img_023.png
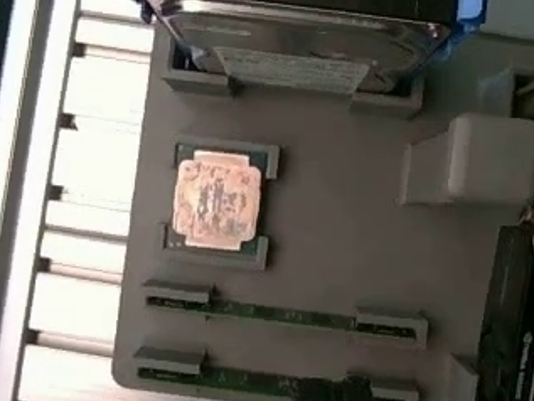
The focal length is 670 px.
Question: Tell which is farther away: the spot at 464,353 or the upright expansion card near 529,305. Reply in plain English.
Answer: The spot at 464,353 is the more distant one.

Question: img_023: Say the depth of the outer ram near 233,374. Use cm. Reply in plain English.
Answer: Estimated at 34.8 cm.

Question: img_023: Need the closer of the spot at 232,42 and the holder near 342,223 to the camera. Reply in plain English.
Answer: Closer: the spot at 232,42

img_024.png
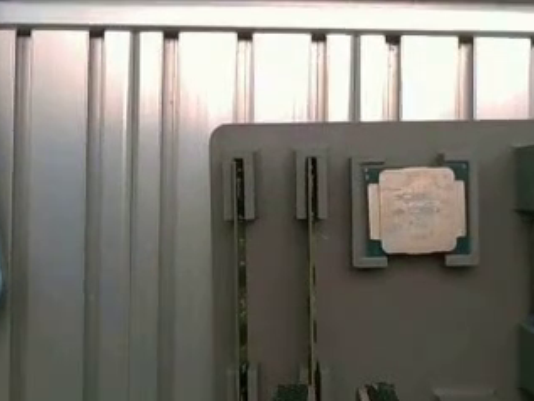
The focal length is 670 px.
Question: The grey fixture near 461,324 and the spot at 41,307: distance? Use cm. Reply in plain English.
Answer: Best guess: 22.3 cm.

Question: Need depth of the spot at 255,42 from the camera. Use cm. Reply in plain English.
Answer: About 35.7 cm.

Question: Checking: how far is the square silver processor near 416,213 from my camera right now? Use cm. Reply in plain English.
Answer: Roughly 33.3 cm.

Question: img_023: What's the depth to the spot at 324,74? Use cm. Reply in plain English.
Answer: That's 28.8 cm.

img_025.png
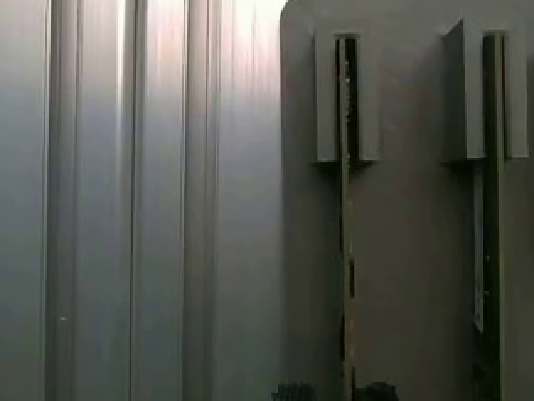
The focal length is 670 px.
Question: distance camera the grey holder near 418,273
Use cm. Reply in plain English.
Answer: Maybe 18.2 cm.

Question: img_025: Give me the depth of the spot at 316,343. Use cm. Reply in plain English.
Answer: Approximately 18.6 cm.

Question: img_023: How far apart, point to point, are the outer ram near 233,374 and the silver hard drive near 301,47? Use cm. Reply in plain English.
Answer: roughly 18.3 cm

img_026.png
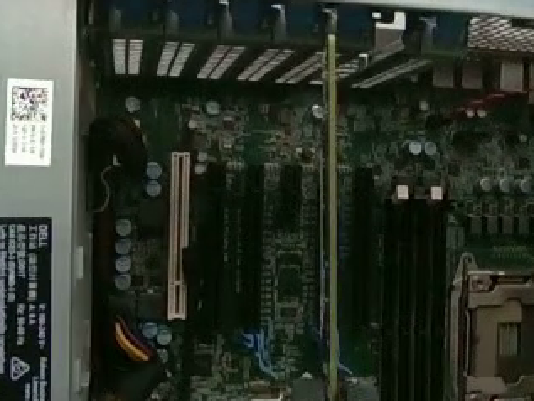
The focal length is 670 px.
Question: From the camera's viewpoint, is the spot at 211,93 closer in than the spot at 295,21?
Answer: no

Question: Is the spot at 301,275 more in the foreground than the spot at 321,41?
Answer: no

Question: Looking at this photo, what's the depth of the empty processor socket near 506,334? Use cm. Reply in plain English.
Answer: Around 39.1 cm.

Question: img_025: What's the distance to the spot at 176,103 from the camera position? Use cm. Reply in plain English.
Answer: Somewhere near 19.2 cm.

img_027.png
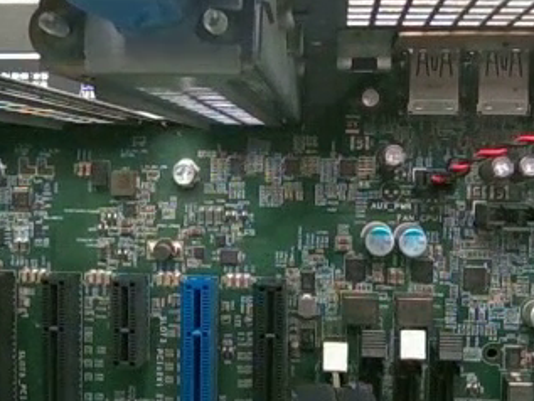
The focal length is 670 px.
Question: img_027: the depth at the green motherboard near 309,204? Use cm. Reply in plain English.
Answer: Around 19.0 cm.

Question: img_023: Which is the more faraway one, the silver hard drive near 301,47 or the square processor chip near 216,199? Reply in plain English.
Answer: the square processor chip

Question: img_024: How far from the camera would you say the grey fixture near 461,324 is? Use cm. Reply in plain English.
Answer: About 34.7 cm.

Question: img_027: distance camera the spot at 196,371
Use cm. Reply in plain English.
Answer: It's roughly 18.8 cm from the lens.

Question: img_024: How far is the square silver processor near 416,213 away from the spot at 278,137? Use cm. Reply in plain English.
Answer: roughly 8.1 cm

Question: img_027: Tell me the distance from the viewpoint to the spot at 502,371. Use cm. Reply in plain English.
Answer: 18.7 cm or so.

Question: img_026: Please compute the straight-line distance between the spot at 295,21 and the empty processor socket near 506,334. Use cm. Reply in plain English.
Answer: roughly 24.4 cm

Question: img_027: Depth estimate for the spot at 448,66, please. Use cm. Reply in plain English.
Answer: That's 16.8 cm.

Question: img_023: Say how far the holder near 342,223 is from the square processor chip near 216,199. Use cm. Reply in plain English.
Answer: Close to 6.8 cm.

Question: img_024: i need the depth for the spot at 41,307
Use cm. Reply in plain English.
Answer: It's 35.9 cm away.

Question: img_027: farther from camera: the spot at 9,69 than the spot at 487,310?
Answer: no

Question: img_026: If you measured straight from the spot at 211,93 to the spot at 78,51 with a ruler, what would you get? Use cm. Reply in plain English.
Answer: My estimate is 15.0 cm.

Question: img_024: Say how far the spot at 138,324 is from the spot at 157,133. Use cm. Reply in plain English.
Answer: My estimate is 10.2 cm.

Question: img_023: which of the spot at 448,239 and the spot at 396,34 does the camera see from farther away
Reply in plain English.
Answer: That would be the spot at 448,239.

